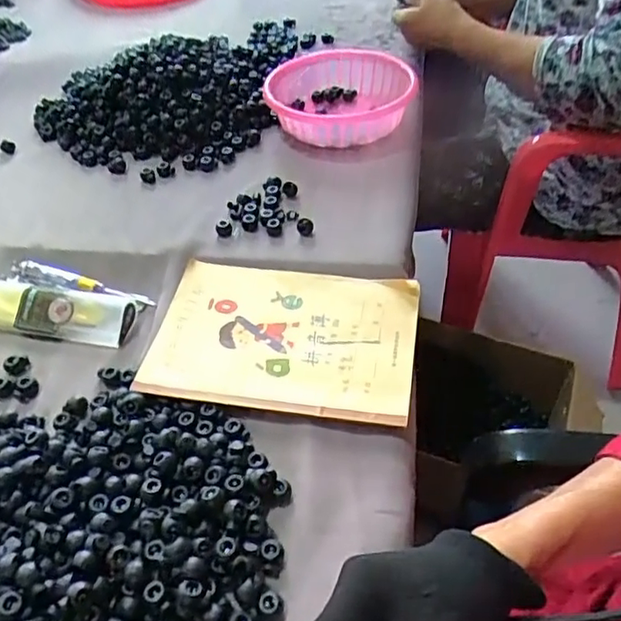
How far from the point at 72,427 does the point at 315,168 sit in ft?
1.25

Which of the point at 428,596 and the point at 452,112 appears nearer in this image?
the point at 428,596

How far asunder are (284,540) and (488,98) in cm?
76.6

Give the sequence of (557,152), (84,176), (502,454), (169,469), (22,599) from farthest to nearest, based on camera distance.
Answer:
(557,152), (84,176), (502,454), (169,469), (22,599)

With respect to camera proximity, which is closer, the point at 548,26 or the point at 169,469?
the point at 169,469

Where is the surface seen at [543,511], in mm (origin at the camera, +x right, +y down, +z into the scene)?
(130, 113, 334)

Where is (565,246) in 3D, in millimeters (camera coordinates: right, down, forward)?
(366, -92, 858)

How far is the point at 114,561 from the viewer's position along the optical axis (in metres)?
0.35

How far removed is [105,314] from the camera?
1.713 ft

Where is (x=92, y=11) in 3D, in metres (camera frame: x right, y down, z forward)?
(-0.433, -0.594, 1.187)

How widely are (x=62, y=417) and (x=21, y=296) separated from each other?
0.458ft

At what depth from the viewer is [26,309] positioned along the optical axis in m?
0.52

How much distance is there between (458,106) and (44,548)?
788 millimetres

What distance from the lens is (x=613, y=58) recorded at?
2.135 ft

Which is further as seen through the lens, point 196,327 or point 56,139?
point 56,139

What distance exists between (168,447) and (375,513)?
14.7cm

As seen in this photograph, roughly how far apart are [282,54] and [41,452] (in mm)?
642

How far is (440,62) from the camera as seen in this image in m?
0.75

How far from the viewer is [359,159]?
66.4cm

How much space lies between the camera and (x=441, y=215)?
85.1cm

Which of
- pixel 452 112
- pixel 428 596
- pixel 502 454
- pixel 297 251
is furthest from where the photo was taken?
pixel 452 112

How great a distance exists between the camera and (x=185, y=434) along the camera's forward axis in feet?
1.37

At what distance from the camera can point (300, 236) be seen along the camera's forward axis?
55.8cm
